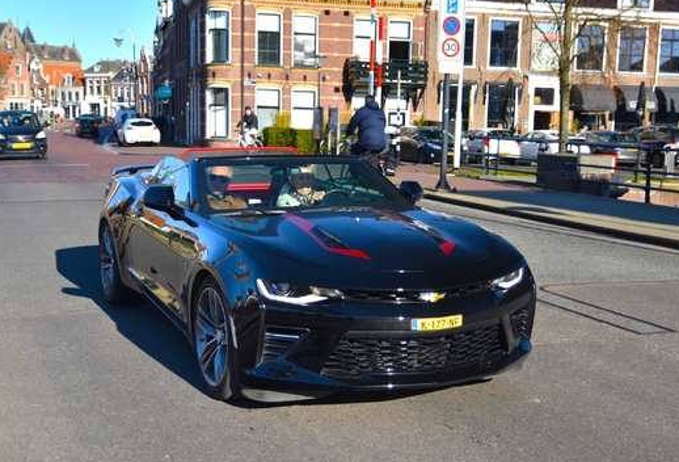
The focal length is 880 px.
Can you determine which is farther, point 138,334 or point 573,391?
point 138,334

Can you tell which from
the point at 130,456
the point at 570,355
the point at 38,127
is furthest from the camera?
the point at 38,127

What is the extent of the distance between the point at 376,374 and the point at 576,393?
1.40 m

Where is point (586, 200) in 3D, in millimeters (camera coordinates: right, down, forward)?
(4794, -597, 17043)

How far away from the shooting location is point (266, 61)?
44432 mm

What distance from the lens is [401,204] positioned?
6.06 metres

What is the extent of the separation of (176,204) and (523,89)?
4364cm

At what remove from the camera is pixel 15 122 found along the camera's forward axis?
33324 mm

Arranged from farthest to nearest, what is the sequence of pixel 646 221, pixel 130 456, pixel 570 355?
pixel 646 221 > pixel 570 355 > pixel 130 456

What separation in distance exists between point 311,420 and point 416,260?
3.36 feet

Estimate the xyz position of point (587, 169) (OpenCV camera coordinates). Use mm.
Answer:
(5385, -1320, 19059)

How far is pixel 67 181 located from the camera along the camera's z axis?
69.4ft

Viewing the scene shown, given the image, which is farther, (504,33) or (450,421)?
(504,33)

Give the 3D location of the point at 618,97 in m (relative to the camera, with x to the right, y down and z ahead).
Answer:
(15.06, -7.19, 47.59)

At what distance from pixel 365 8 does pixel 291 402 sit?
4214 cm

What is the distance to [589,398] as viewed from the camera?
16.6ft

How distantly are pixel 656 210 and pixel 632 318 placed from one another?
28.1 ft

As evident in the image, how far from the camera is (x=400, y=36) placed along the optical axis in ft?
149

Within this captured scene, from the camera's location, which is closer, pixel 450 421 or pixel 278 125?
pixel 450 421

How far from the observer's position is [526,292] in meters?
4.99

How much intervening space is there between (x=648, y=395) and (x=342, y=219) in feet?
6.80

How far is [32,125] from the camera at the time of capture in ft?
107

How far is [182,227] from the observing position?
5.71m
